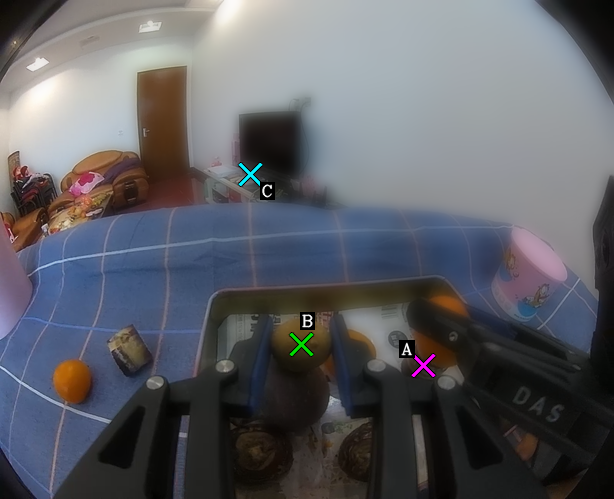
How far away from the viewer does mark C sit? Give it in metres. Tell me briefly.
Somewhere near 1.776 metres.

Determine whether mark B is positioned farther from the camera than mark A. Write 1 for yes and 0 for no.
0

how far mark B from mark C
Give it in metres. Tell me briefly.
About 1.880 metres apart.

